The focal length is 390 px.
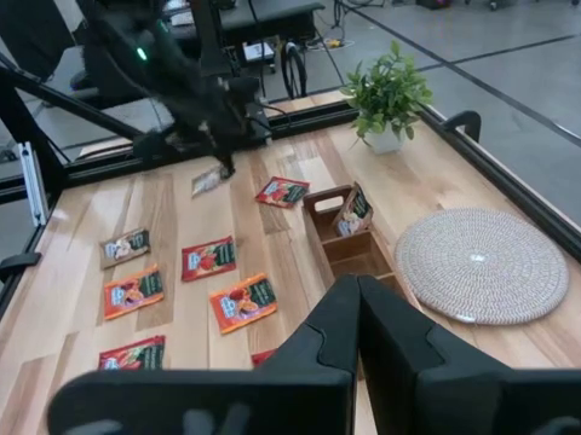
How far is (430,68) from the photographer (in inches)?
126.01

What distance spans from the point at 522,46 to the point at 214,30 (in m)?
3.565

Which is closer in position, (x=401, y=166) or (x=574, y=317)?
(x=574, y=317)

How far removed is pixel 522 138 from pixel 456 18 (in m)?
2.661

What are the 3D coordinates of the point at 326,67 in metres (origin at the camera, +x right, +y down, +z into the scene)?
(0.325, -1.354, 3.521)

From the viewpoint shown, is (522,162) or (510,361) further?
(522,162)

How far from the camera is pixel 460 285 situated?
1.441ft

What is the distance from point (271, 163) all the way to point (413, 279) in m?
0.375

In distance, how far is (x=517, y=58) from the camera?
10.109 feet

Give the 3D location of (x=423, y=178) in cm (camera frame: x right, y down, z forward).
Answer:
(21.6, -6.4, 62.5)

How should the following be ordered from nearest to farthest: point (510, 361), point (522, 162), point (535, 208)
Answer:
point (510, 361)
point (535, 208)
point (522, 162)

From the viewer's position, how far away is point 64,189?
79.1 cm

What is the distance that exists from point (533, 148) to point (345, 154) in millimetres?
1863

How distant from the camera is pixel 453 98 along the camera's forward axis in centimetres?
270.6

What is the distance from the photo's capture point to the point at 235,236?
590 mm

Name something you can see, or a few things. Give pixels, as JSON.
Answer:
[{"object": "sachet", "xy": [210, 181]}]

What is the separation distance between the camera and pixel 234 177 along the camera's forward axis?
2.376ft

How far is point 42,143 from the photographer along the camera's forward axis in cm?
74.0
